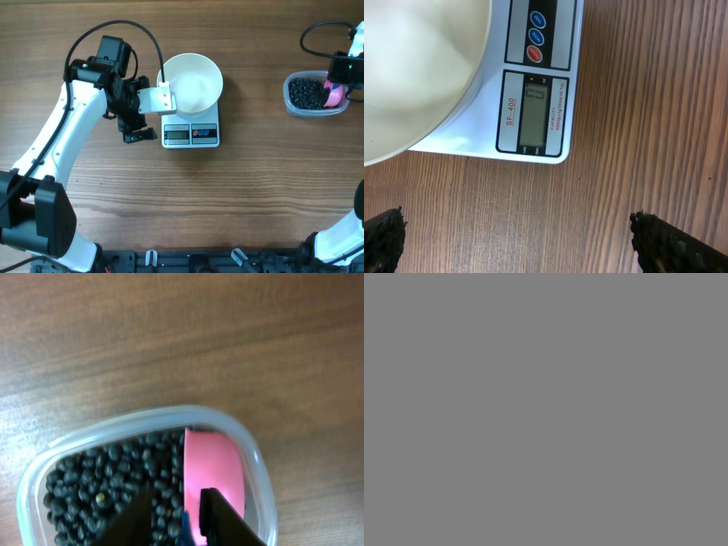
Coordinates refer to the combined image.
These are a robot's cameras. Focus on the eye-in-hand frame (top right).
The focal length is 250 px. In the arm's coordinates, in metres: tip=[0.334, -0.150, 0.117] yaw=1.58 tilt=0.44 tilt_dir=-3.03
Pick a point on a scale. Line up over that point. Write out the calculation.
Scale: pixel (535, 114)
Where the gripper would land: (530, 172)
Error right in the picture ≈ 0.003 m
Error up in the picture ≈ 0.051 m
Picture right, in the arm's axes = (cos(yaw), sin(yaw)) = (cos(1.58), sin(1.58)) = (-0.009, 1.000)
Picture up, in the arm's axes = (-sin(yaw), cos(yaw)) = (-1.000, -0.009)
Move = error right × picture right + error up × picture up = 0.003 × (-0.009, 1.000) + 0.051 × (-1.000, -0.009) = (-0.051, 0.003) m
Target = tip + move = (0.334, -0.150) + (-0.051, 0.003) = (0.283, -0.147) m
Length of the move = √((-0.051)² + 0.003²) = 0.051 m
Lined up already (within 0.02 m)? 0.051 ≥ 0.02, so no
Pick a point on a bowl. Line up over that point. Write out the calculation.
Bowl: pixel (373, 68)
Where the gripper would land: (530, 172)
Error right in the picture ≈ -0.118 m
Error up in the picture ≈ 0.083 m
Picture right, in the arm's axes = (cos(yaw), sin(yaw)) = (cos(1.58), sin(1.58)) = (-0.009, 1.000)
Picture up, in the arm's axes = (-sin(yaw), cos(yaw)) = (-1.000, -0.009)
Move = error right × picture right + error up × picture up = -0.118 × (-0.009, 1.000) + 0.083 × (-1.000, -0.009) = (-0.082, -0.119) m
Target = tip + move = (0.334, -0.150) + (-0.082, -0.119) = (0.252, -0.269) m
Length of the move = √((-0.082)² + (-0.119)²) = 0.145 m
Lined up already (within 0.02 m)? 0.145 ≥ 0.02, so no
